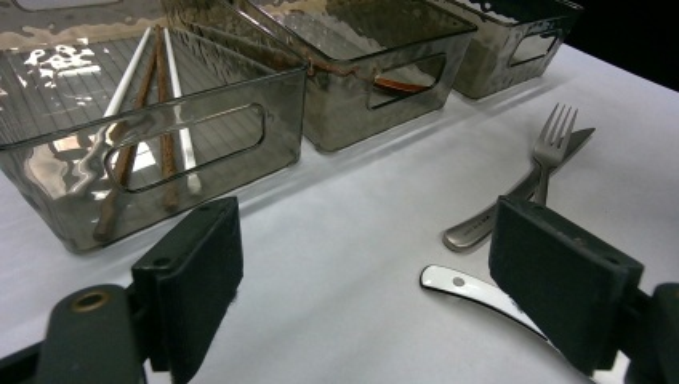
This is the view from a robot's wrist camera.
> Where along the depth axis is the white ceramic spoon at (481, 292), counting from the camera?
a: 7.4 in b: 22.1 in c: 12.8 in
a
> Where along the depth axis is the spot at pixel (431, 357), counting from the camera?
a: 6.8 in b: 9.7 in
a
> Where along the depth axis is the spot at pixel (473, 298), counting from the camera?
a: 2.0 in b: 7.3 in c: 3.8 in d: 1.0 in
b
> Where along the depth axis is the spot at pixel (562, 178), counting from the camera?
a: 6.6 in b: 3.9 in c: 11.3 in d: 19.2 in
c
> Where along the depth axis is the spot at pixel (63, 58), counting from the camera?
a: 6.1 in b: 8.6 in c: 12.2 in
c
